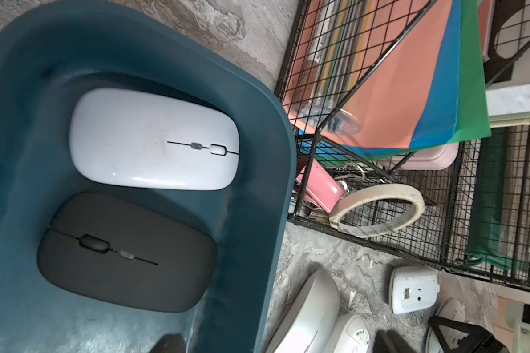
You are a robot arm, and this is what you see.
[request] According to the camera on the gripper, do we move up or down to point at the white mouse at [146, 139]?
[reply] up
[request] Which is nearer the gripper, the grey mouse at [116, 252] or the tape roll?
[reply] the grey mouse
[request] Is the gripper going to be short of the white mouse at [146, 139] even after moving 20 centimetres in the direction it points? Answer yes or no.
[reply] no
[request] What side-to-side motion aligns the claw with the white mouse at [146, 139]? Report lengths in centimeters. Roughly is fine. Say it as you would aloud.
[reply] left: eight centimetres
